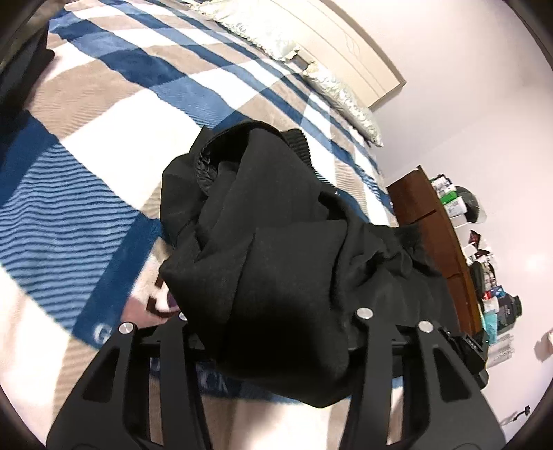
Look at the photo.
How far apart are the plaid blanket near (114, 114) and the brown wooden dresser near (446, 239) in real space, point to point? about 1.221 m
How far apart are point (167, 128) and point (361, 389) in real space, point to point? about 0.308 m
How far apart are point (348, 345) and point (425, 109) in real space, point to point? about 2.036 m
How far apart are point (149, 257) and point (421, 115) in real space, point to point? about 2.060 m
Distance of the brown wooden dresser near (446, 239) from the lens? about 0.788 m
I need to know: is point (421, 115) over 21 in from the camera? yes
